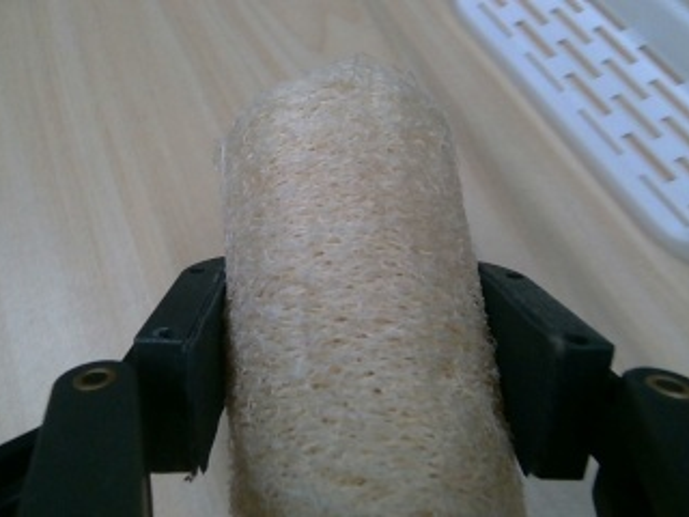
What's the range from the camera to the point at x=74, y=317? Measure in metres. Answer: About 0.128 metres.
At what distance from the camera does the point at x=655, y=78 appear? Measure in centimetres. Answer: The depth is 18.7 centimetres.
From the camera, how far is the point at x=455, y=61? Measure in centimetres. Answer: Its depth is about 18.6 centimetres.
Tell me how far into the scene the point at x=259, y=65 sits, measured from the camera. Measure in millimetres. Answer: Roughly 176 millimetres.
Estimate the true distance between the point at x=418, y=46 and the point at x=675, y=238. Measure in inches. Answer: I'd say 4.4 inches.
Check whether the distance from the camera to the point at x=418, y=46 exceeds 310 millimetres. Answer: No.
